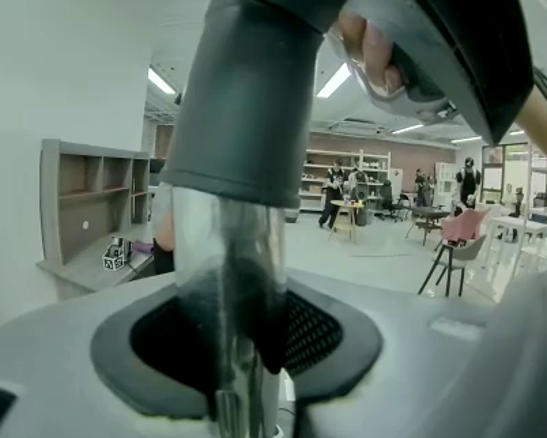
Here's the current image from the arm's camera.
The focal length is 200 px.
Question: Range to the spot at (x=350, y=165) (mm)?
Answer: 5015 mm

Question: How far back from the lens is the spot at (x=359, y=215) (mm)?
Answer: 4650 mm

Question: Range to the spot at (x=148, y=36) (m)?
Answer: 1.156 m

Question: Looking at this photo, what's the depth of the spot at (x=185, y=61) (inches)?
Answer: 89.4 in

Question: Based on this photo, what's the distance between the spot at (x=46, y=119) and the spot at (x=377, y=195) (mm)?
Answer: 6173 mm

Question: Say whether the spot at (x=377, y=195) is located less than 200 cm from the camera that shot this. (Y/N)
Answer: N

